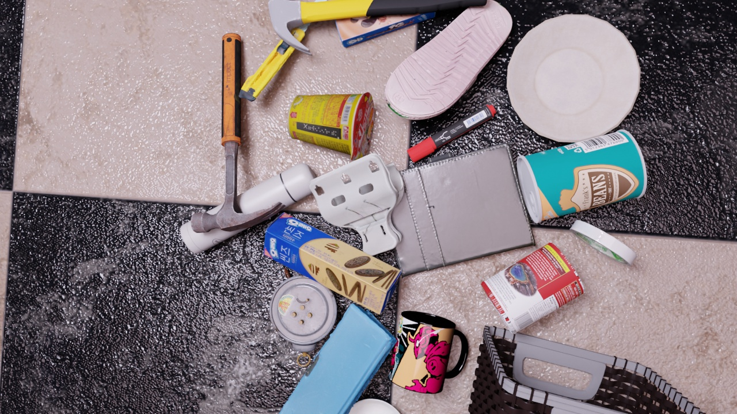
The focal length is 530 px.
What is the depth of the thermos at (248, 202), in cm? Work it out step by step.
Edges: (183, 242), (314, 172)
True size parallel to the image plane ≈ 23.2 cm
Apparent size = √((314 − 183)² + (242 − 172)²) = 149 px
Distance from the camera = focal length × true size ÷ apparent size = 530 × 23.2 ÷ 149 = 82.5 cm
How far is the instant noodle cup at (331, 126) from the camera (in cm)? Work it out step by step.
Edges: (288, 126), (373, 126)
True size parallel to the image plane ≈ 12.9 cm
Apparent size = 373 − 288 = 85 px
Distance from the camera = focal length × true size ÷ apparent size = 530 × 12.9 ÷ 85 = 80.4 cm
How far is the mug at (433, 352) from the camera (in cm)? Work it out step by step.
Edges: (436, 315), (424, 393)
True size parallel to the image plane ≈ 11.7 cm
Apparent size = √((436 − 424)² + (393 − 315)²) = 79 px
Distance from the camera = focal length × true size ÷ apparent size = 530 × 11.7 ÷ 79 = 78.5 cm
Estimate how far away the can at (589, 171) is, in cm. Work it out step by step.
Edges: (521, 190), (644, 159)
True size parallel to the image plane ≈ 18.0 cm
Apparent size = √((644 − 521)² + (190 − 159)²) = 127 px
Distance from the camera = focal length × true size ÷ apparent size = 530 × 18.0 ÷ 127 = 75.1 cm
